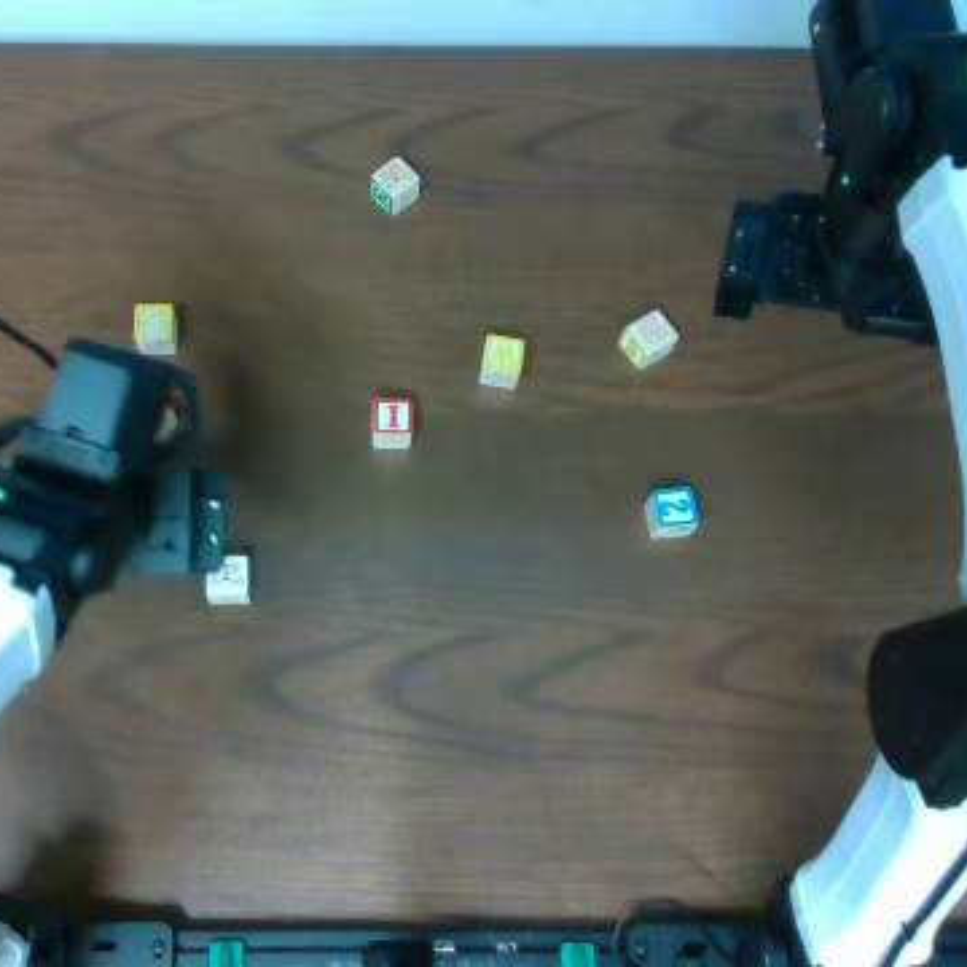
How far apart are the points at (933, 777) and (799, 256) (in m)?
0.30
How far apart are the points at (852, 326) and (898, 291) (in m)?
0.03
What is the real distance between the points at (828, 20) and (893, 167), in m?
0.12
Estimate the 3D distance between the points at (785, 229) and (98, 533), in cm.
40.9
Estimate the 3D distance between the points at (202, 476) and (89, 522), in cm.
19.3
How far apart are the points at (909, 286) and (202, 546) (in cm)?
42.5
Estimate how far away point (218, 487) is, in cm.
74.5
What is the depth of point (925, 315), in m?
0.66
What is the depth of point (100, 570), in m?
0.57
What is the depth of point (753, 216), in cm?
70.5
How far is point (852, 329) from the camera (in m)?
0.68
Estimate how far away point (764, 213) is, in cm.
70.4
